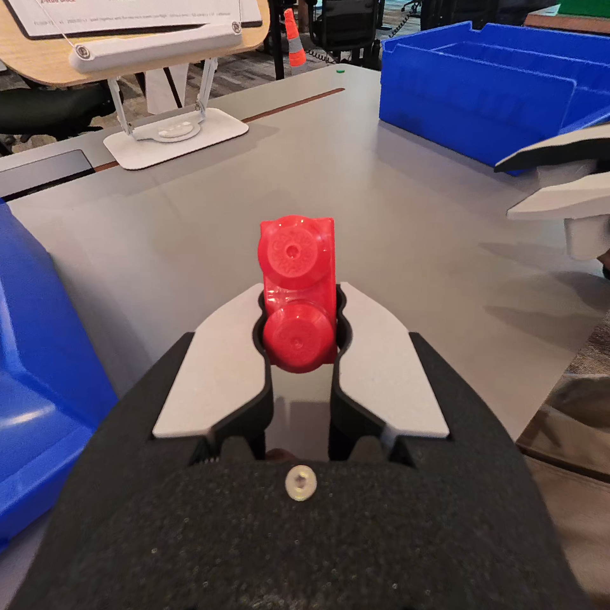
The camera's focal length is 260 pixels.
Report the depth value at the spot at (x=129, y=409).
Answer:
0.067 m
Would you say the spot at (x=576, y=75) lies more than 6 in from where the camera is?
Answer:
Yep
